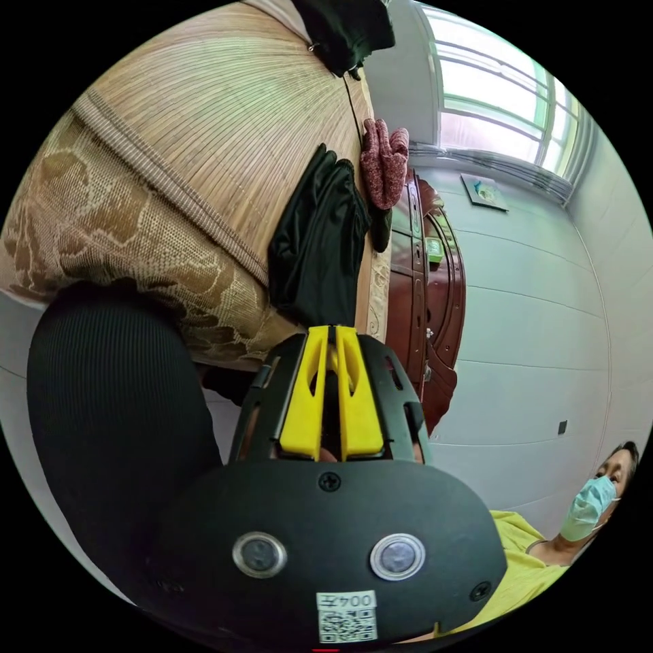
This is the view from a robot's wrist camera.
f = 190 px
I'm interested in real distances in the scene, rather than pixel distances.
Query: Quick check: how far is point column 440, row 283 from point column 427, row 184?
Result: 1.70 m
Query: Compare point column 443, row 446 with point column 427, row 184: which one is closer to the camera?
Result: Point column 443, row 446
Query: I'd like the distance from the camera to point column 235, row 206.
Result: 0.17 m
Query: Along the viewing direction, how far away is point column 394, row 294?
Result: 1.45 m
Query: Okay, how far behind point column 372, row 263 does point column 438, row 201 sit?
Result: 0.66 m
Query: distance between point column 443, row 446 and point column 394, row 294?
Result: 1.55 m
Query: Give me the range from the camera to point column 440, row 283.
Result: 1.64 m
